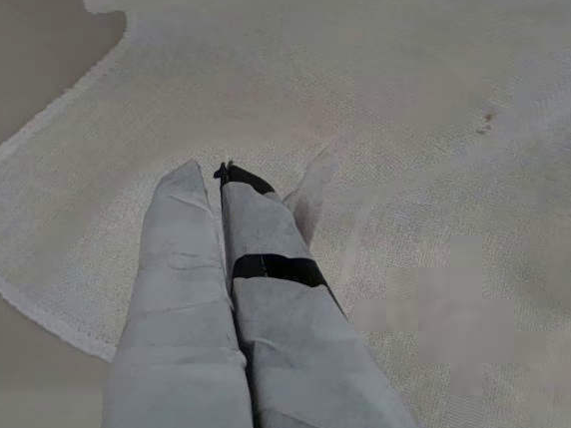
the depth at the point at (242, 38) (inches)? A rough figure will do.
8 inches
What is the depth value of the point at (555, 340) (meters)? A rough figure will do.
0.19 meters
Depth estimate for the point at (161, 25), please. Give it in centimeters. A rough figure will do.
20 centimeters
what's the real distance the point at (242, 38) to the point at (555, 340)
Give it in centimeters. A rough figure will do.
12 centimeters
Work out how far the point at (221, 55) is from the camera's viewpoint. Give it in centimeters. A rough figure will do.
20 centimeters
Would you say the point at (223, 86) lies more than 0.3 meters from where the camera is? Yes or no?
No
